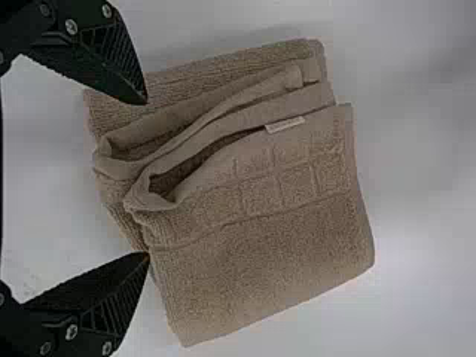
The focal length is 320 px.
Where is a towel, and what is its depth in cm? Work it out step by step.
Pixel: (226, 171)
Edges: (201, 61), (271, 314)
Size in pixels = sqrt((271 - 201)^2 + (314 - 61)^2) = 263 px
Real size ≈ 19.8 cm
Depth = focal length * real size / size in pixels = 320 * 19.8 / 263 = 24.1 cm
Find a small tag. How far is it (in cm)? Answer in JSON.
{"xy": [272, 128], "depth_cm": 22.3}
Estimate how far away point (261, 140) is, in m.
0.222
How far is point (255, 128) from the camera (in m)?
0.225
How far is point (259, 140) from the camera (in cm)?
22.2
